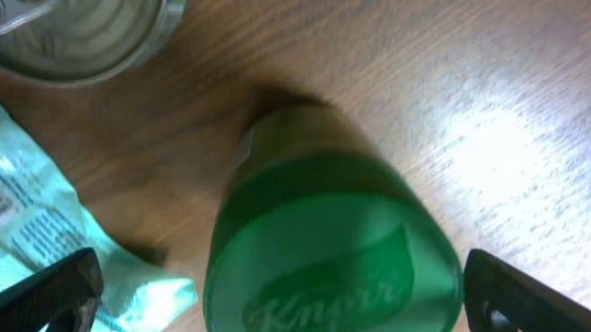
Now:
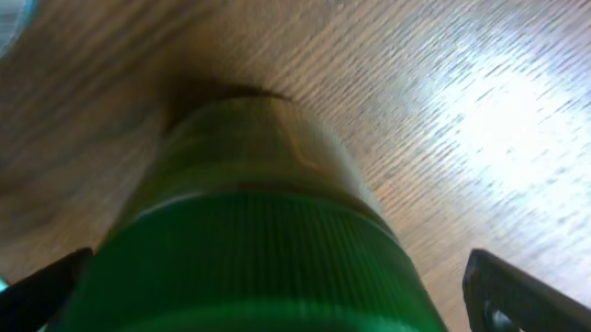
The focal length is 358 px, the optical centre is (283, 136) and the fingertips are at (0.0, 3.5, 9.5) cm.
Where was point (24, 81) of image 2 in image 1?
[154, 78]
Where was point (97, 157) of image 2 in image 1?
[192, 138]
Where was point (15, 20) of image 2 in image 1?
[166, 36]
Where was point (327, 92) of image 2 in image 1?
[367, 109]
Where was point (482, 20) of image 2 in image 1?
[483, 70]
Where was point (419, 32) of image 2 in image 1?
[437, 73]
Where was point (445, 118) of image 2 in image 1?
[450, 138]
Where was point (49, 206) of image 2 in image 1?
[148, 170]
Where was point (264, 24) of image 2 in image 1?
[329, 56]
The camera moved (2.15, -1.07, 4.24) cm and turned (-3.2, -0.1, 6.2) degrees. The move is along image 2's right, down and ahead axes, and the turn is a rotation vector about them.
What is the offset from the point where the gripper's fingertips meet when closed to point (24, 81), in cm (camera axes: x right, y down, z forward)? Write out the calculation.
Match in image 1: (154, 78)
Lens distortion: small
Without the rotation = (154, 78) rotated by (3.2, 0.1, -6.2) degrees = (147, 72)
Parallax in x = 147 − 24 = 123 px
Pixels from centre = 147 − 283 = -136 px
Depth = (focal length × move right − pixels from centre × move ahead) / parallax = (358 × 2.15 − (-136) × 4.24) / 123 = (769.7 − (-576.64)) / 123 = 1346.34 / 123 = 10.9 cm
Right of the camera = (x − centre x) × depth / focal length = (24 − 283) × 10.9 / 358 = -7.9 cm
Down from the camera = (y − centre y) × depth / focal length = (81 − 136) × 10.9 / 358 = -1.7 cm
From the fingertips = (right, down, depth) − fingertips = (-7.9, -1.7, 10.9) − (0.0, 3.5, 9.5) = (-7.9, -5.2, 1.4) cm
Between the fingers? no
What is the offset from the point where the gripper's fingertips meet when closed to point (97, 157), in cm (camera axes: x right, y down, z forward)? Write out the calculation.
Match in image 1: (192, 138)
Lens distortion: small
Without the rotation = (192, 138) rotated by (3.2, 0.1, -6.2) degrees = (192, 128)
Parallax in x = 192 − 97 = 95 px
Pixels from centre = 192 − 283 = -91 px
Depth = (focal length × move right − pixels from centre × move ahead) / parallax = (358 × 2.15 − (-91) × 4.24) / 95 = (769.7 − (-385.84)) / 95 = 1155.54 / 95 = 12.2 cm
Right of the camera = (x − centre x) × depth / focal length = (97 − 283) × 12.2 / 358 = -6.3 cm
Down from the camera = (y − centre y) × depth / focal length = (157 − 136) × 12.2 / 358 = 0.7 cm
From the fingertips = (right, down, depth) − fingertips = (-6.3, 0.7, 12.2) − (0.0, 3.5, 9.5) = (-6.3, -2.8, 2.7) cm
Between the fingers? no
